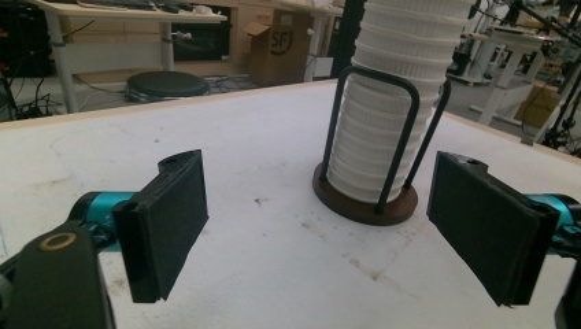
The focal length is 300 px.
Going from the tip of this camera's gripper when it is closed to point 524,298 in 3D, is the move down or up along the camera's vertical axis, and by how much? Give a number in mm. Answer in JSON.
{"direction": "down", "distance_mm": 23}

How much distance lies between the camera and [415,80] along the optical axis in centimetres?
21.9

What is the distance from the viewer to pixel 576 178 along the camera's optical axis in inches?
16.71

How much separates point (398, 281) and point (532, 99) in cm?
356.9

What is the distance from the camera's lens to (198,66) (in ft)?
8.719

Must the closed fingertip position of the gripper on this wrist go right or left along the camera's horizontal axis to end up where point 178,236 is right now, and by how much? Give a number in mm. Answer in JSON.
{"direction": "left", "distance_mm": 40}

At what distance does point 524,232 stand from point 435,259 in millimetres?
202

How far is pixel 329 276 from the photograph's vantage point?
21.4 cm

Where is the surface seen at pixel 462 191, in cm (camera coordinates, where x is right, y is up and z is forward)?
(5.0, -0.8, 8.5)

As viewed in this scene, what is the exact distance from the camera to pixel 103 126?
1.172ft

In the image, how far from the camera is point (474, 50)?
163.42 inches

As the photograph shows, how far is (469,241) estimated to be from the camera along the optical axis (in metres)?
0.082

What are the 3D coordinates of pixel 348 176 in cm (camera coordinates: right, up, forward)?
(5.3, -1.1, 27.3)

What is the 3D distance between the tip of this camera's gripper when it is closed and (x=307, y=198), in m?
0.179

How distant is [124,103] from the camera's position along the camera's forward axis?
6.387 feet

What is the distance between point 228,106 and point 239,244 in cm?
29.6

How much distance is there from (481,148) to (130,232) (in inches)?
20.93

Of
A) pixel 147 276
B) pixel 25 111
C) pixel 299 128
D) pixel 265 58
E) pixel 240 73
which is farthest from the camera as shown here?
pixel 240 73

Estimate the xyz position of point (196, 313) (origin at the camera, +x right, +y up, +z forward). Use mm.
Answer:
(-56, -89, 176)

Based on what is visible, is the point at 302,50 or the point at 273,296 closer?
the point at 273,296

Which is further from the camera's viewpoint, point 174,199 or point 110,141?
point 110,141

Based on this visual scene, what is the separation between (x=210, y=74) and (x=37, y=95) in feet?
4.325

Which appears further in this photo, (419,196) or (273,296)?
(419,196)

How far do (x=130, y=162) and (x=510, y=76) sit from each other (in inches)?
111.13

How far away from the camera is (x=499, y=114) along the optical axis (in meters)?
2.996

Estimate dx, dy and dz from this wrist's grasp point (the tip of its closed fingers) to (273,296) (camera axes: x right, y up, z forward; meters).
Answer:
(-0.021, -0.079, 0.079)

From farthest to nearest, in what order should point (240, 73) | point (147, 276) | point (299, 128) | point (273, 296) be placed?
point (240, 73) > point (299, 128) > point (273, 296) > point (147, 276)
